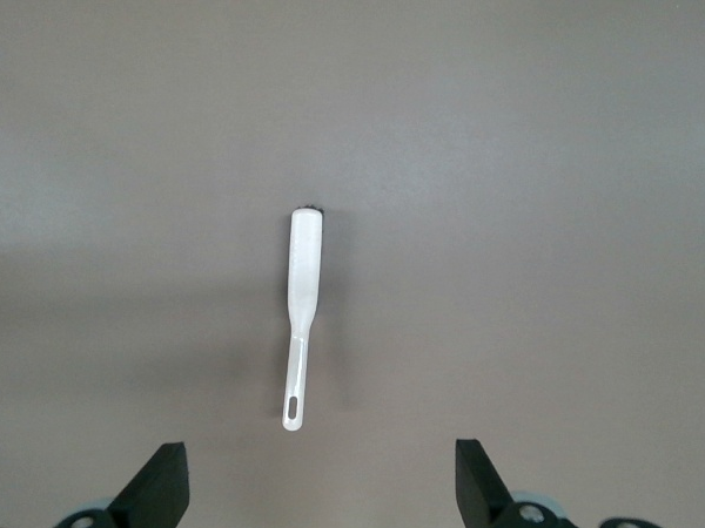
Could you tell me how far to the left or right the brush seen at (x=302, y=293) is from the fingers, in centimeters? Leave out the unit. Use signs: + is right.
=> -4.7
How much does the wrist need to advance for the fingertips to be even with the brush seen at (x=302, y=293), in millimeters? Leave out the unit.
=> 413
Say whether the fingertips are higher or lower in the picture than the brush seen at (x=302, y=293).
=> lower
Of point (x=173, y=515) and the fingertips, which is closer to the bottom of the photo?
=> point (x=173, y=515)
